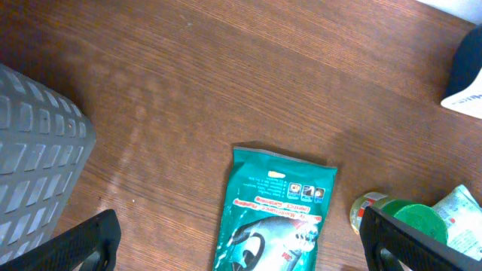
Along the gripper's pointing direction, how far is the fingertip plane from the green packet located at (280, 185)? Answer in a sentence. The approach-axis offset between the TCP and the green packet located at (280, 185) is 18.2 cm.
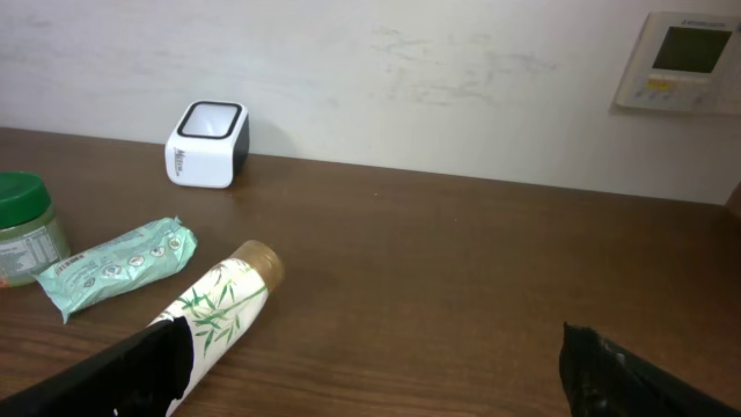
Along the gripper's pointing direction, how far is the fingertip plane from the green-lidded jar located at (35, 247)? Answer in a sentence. The approach-axis offset between the TCP and the green-lidded jar located at (35, 247) is 20.4 cm.
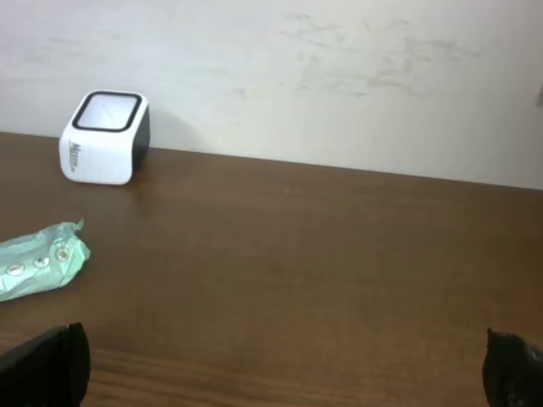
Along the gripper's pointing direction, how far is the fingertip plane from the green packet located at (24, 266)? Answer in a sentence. The approach-axis offset between the TCP and the green packet located at (24, 266) is 19.9 cm.
